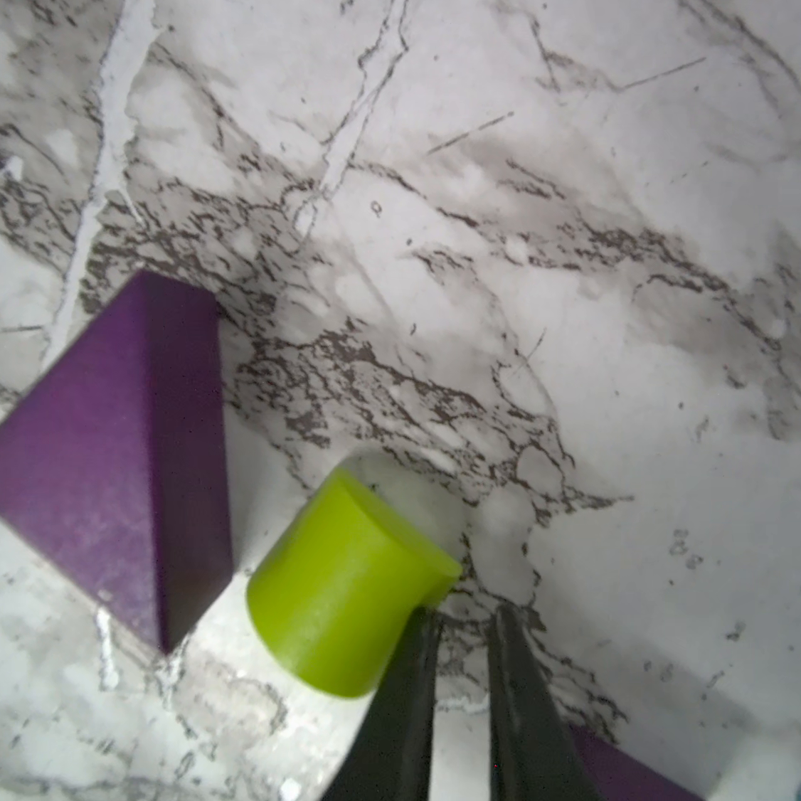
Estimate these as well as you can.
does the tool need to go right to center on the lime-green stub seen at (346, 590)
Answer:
no
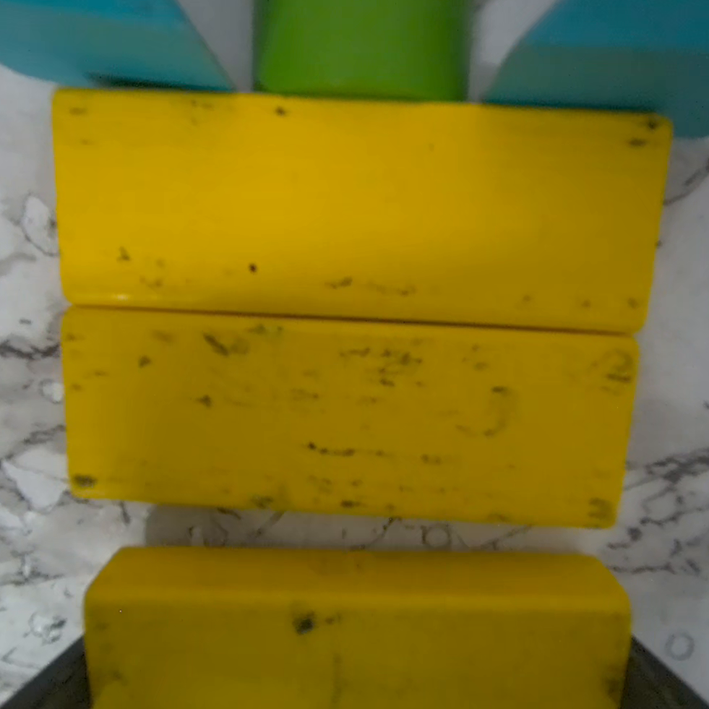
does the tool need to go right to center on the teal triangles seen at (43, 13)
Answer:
no
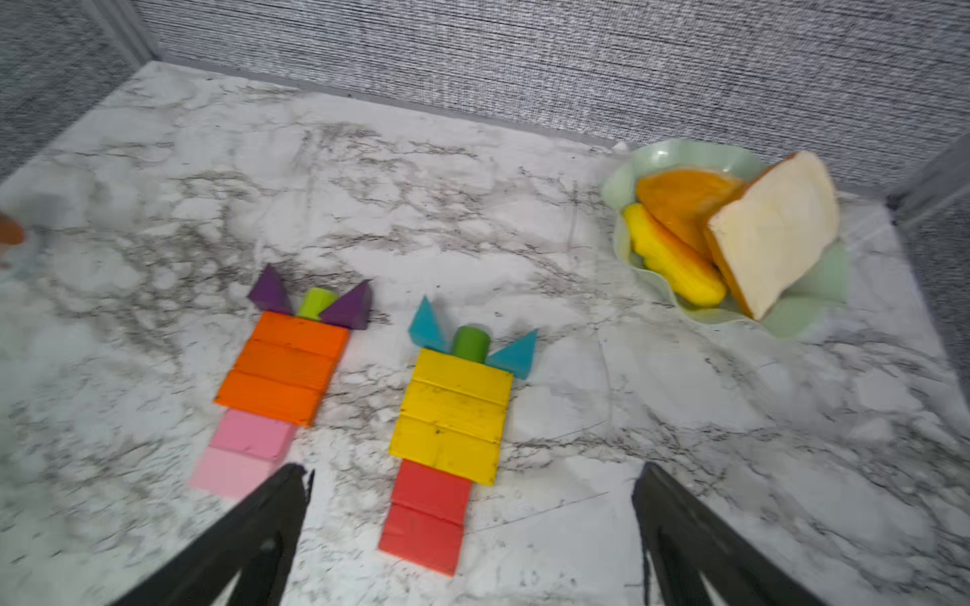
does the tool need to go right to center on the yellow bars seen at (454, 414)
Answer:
no
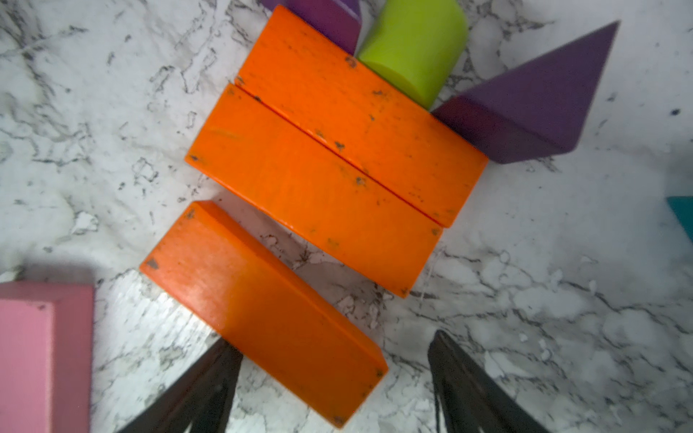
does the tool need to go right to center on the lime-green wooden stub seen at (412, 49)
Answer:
yes
